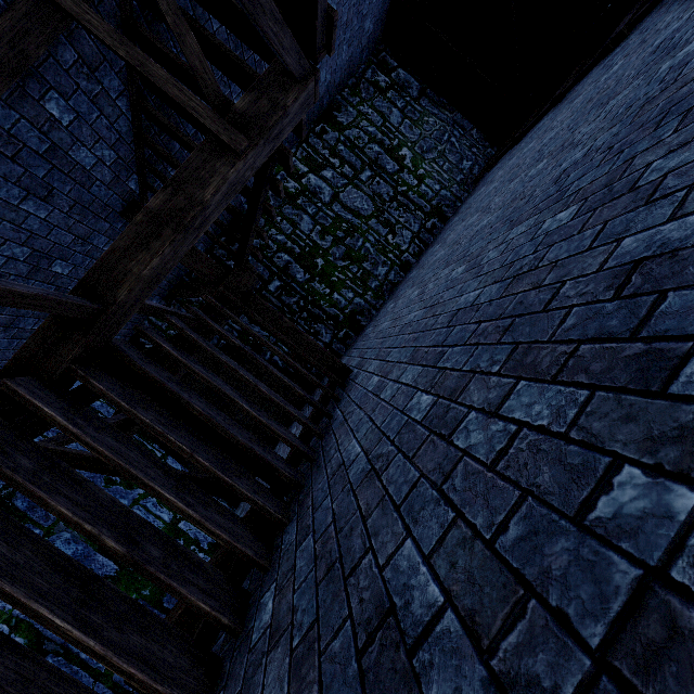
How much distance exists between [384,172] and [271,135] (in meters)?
6.43

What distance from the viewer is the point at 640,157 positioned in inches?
72.6

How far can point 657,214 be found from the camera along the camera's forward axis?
137cm

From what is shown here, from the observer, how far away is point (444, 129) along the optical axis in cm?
873

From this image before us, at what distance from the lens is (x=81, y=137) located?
3678mm

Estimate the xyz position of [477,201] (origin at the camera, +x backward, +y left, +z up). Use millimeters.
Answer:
(-6332, -2384, 2661)

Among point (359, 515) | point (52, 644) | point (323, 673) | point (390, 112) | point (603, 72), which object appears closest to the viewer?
point (323, 673)

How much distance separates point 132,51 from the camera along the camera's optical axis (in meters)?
2.57

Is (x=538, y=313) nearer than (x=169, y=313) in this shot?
Yes

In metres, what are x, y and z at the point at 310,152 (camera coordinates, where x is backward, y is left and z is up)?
(-8.32, 0.87, 4.67)

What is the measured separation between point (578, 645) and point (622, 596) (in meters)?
0.13

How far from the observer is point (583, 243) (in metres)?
1.73

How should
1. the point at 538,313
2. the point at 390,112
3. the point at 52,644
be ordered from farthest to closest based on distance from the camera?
1. the point at 390,112
2. the point at 52,644
3. the point at 538,313

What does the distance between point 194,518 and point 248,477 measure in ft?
2.13

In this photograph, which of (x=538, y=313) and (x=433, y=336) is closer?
(x=538, y=313)

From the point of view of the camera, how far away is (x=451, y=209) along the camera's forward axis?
28.6 ft

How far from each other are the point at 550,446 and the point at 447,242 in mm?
5564

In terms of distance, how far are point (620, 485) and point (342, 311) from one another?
7.70 meters

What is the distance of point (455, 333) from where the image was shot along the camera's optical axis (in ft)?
8.03

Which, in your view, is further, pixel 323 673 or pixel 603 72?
pixel 603 72

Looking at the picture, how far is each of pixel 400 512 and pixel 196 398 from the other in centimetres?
237

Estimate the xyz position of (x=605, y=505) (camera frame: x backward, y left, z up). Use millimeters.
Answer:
(-788, -587, -361)

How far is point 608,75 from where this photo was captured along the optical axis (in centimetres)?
398
